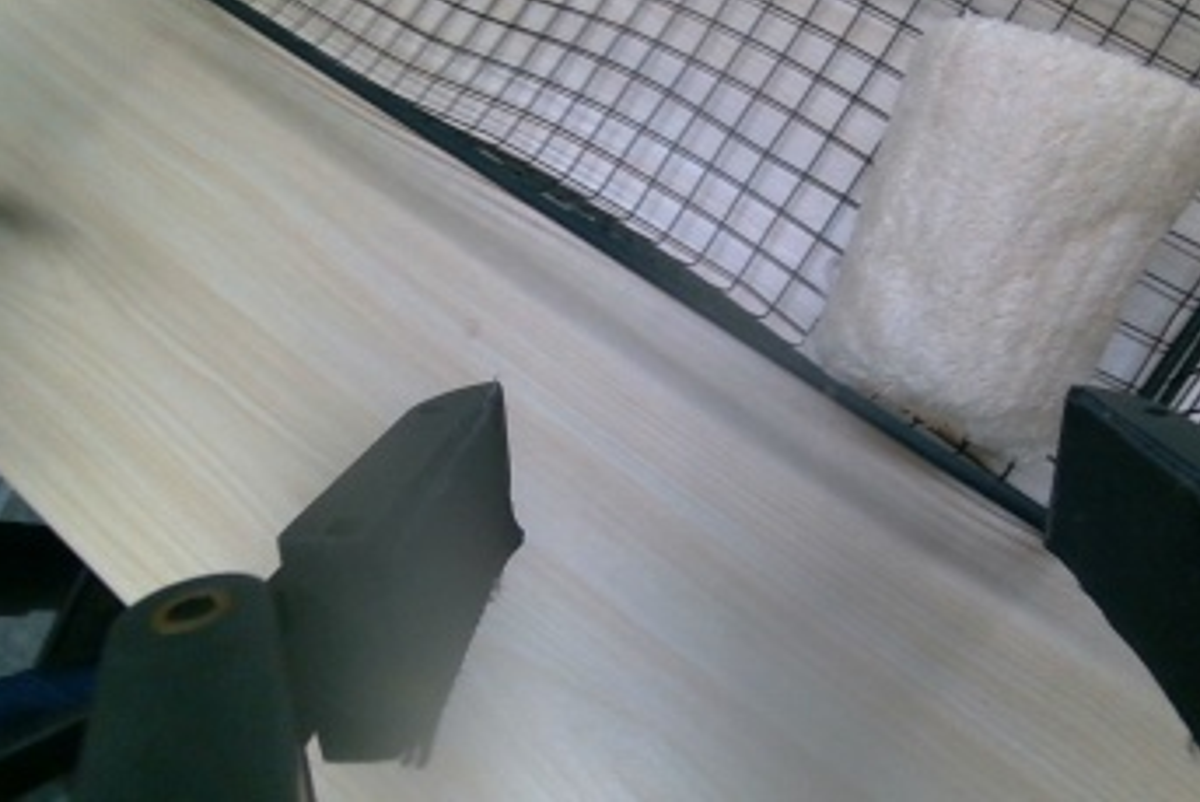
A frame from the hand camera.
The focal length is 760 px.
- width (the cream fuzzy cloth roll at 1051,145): 5.6 cm
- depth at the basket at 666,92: 23.8 cm
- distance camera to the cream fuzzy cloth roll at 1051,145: 14.0 cm
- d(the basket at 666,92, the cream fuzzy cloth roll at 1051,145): 13.3 cm
